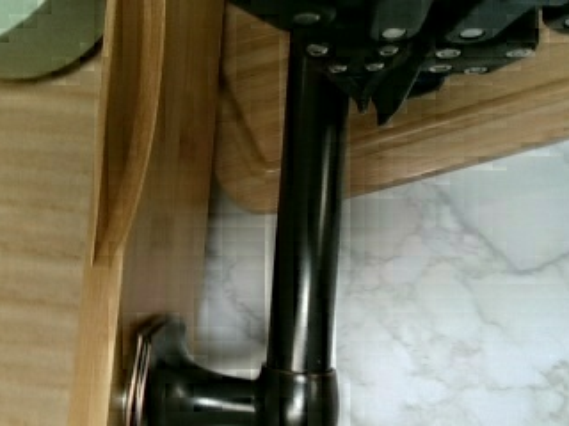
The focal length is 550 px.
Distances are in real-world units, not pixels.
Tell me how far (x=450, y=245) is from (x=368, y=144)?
62 mm

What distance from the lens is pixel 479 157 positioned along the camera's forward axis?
0.25 meters

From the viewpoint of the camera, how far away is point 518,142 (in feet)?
0.83

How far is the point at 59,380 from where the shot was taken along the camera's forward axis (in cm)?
24.6

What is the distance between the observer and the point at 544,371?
0.26m

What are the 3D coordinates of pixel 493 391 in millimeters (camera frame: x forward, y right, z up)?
(256, 95, -82)

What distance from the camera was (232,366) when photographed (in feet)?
0.88

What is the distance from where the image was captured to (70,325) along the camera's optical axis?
0.811 feet

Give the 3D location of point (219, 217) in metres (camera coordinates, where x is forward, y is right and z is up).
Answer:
(0.275, -0.033, -0.002)

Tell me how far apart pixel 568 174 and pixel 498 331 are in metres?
0.08

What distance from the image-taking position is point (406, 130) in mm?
254

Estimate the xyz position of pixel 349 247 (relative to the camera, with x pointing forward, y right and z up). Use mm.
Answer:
(265, 31, -17)

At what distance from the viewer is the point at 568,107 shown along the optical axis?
25.0 centimetres

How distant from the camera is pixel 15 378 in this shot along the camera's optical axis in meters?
0.25

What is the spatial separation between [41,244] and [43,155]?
0.137ft

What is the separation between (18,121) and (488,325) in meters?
0.24

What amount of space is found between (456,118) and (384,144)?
0.03 meters

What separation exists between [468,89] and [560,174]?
2.34 inches
